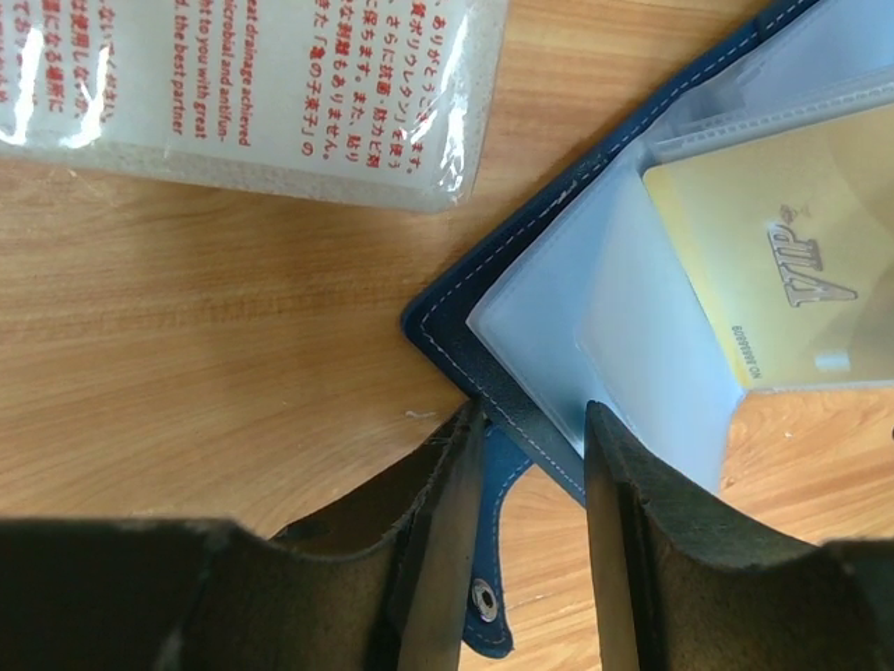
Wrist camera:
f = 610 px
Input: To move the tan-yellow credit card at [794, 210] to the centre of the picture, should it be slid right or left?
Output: left
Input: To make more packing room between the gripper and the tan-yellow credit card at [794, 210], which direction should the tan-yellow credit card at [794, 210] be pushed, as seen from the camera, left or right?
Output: right
